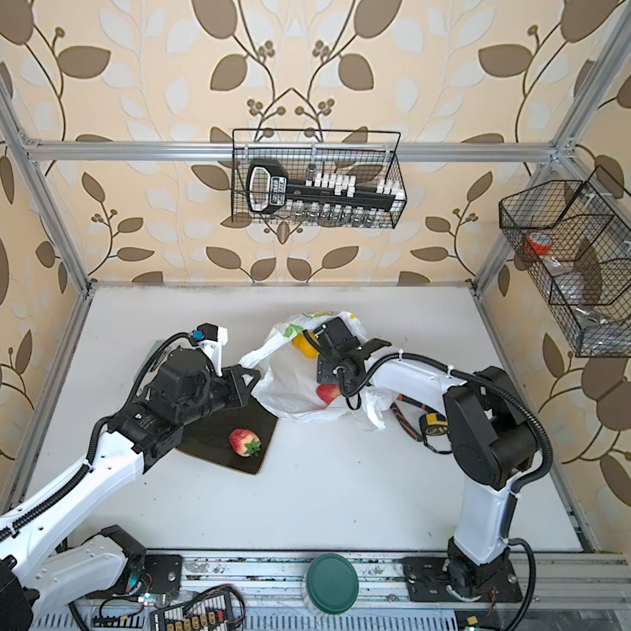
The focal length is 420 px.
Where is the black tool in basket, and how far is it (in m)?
(268, 190), 0.862 m
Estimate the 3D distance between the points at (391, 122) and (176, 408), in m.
0.761
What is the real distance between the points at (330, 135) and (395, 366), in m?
0.562
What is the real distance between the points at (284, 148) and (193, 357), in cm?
57.2
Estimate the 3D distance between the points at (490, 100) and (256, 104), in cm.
48.6
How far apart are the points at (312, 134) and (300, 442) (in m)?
0.683
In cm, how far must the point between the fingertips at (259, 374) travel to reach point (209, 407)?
14.5
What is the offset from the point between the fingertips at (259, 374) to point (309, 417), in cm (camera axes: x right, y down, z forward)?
10.4, 10.0, 10.1
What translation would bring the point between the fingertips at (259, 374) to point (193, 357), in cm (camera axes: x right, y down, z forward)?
-9.6, -4.4, -17.1
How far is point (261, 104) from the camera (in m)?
0.876
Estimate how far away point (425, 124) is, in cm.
90.3
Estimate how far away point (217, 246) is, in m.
1.157
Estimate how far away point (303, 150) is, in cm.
92.1
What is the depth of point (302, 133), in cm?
92.2
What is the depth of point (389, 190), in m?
0.835
